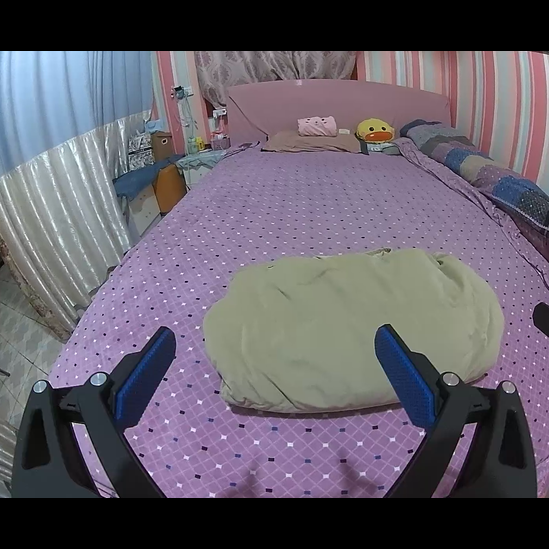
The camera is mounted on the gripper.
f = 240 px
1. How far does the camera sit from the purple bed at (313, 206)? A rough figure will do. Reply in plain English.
Its depth is about 84 centimetres.
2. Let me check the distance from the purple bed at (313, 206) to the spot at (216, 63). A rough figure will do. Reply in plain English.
Around 175 centimetres, point to point.
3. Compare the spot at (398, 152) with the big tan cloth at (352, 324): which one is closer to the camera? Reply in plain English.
I'd say the big tan cloth at (352, 324).
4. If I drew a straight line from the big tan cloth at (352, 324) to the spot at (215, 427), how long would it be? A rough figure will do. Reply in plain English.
Somewhere around 26 centimetres.
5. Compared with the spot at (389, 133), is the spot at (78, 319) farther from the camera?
No
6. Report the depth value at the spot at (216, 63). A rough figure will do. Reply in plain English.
Its depth is about 143 centimetres.
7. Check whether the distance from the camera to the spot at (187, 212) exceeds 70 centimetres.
Yes
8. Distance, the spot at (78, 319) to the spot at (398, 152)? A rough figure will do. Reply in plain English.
Best guess: 239 centimetres.
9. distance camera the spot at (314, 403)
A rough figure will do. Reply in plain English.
29 centimetres, roughly.
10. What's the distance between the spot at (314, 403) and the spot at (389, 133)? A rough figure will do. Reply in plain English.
approx 187 centimetres
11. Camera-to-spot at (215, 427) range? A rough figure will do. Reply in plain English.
32 centimetres, roughly.
